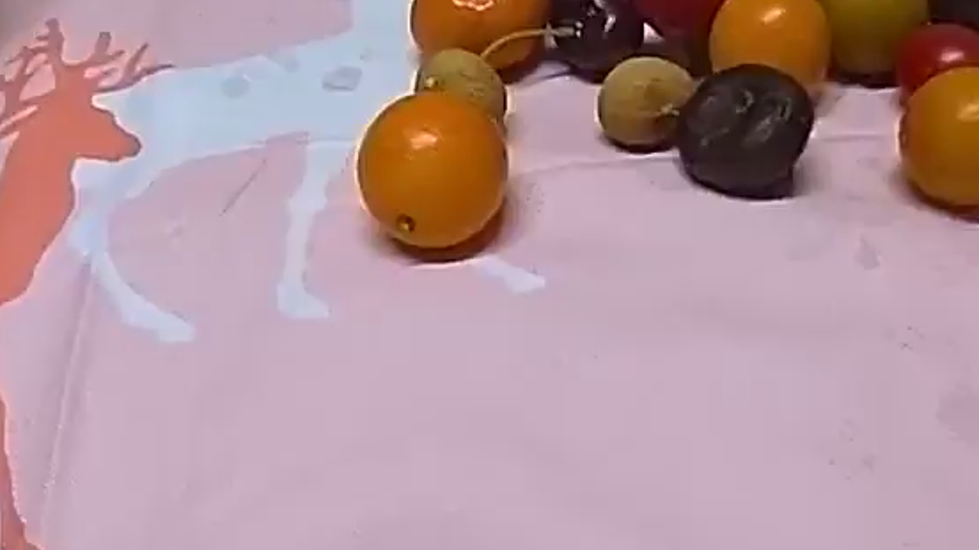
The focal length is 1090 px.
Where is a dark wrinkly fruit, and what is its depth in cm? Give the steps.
Position in the image: (742, 126)
Endpoints: (718, 190), (769, 67)
Apparent size = √((769 − 718)² + (190 − 67)²) = 133 px
Actual size ≈ 3.5 cm
Depth = focal length × actual size / apparent size = 1090 × 3.5 / 133 = 28.7 cm
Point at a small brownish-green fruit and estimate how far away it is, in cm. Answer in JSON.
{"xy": [644, 94], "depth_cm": 28.5}
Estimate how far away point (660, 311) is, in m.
0.249
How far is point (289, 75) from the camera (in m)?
0.335
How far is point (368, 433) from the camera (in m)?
0.229
